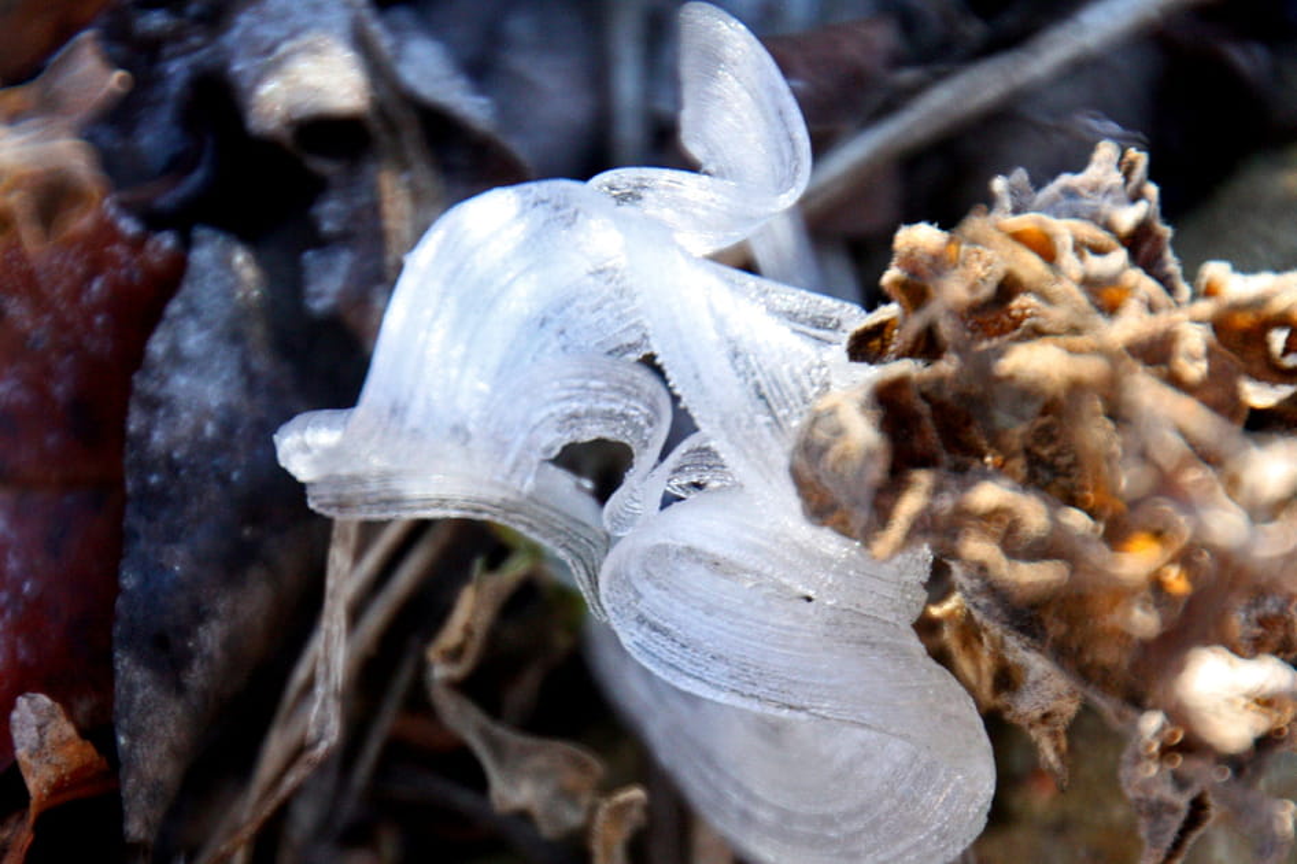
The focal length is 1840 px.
Q: Can you estimate how wide the dried leaf fragment near [525, 767] actually is?
A: around 8mm
Q: Give the depth of the dried leaf fragment near [525, 767] relative to the camera.
A: around 163mm
